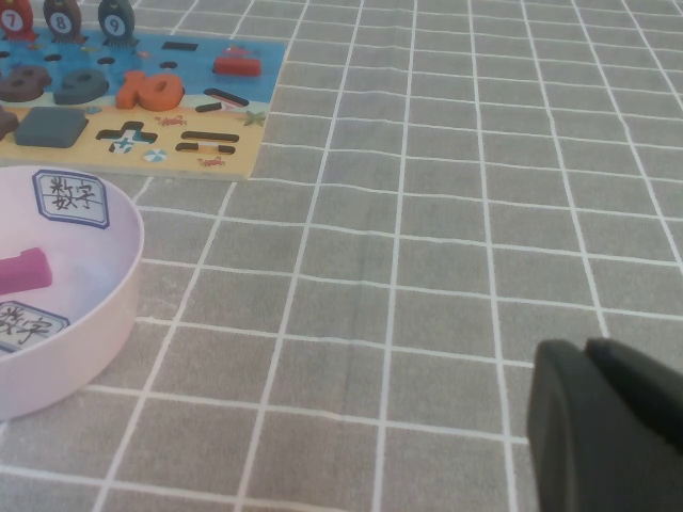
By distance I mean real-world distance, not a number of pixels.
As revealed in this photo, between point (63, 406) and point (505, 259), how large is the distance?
22.1 centimetres

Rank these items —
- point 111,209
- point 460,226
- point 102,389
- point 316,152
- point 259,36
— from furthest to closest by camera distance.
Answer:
point 259,36 → point 316,152 → point 460,226 → point 111,209 → point 102,389

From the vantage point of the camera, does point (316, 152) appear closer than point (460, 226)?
No

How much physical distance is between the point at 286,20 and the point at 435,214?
29.0cm

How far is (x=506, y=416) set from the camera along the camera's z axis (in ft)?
0.864

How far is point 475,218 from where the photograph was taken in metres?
0.364

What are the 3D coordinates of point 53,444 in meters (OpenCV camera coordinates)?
(-0.110, 0.071, 0.256)

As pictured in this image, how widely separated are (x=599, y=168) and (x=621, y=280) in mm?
104

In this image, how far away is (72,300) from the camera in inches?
12.15

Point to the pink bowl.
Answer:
(111, 281)

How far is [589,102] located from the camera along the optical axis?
0.463 meters

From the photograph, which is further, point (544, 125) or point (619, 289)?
point (544, 125)

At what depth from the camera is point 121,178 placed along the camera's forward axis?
392 mm

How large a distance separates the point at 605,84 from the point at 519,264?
0.229 metres

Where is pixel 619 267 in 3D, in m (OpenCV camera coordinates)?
(0.146, 0.002, 0.331)

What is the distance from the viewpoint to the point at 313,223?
36.0cm

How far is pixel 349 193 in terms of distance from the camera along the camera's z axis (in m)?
0.382

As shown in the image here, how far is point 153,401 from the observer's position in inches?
10.63
